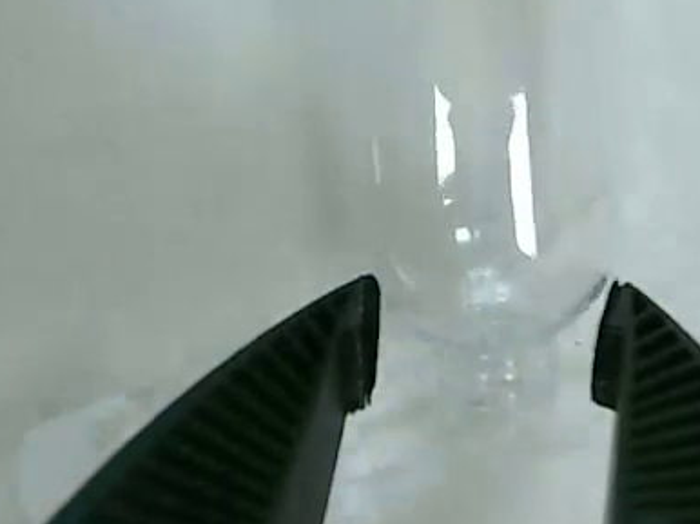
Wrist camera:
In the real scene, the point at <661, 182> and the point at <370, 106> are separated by 0.053 metres, point to point.
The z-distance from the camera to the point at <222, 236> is 0.152 metres.
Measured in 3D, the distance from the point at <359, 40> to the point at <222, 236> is 0.043 metres.
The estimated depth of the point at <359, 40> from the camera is 0.141 metres.
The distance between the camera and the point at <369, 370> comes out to 0.133 metres.
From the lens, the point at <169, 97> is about 0.147 metres away.
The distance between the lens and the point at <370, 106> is 0.143 metres.
